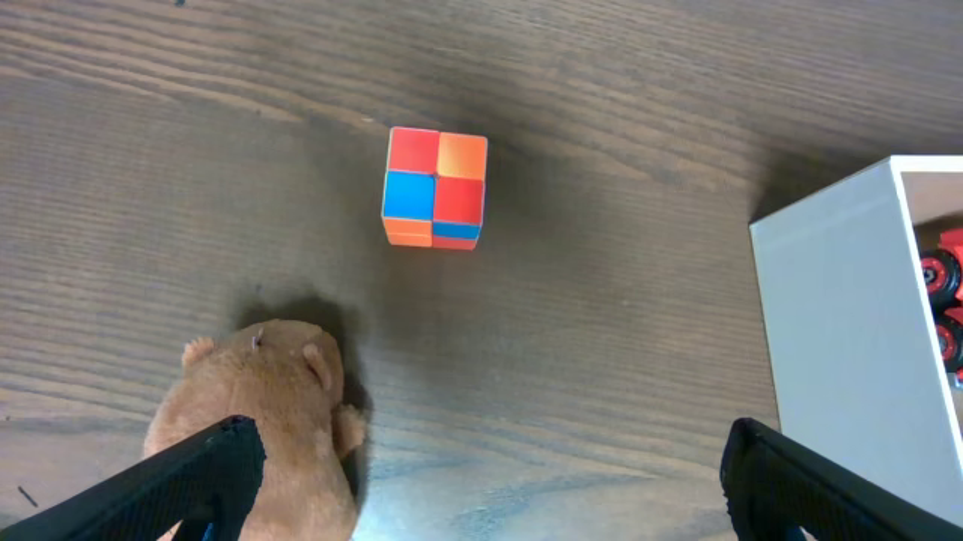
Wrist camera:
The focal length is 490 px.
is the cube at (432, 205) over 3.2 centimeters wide yes
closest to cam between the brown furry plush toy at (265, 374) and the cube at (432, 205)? brown furry plush toy
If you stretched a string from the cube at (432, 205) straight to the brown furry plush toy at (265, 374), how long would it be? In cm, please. 10.7
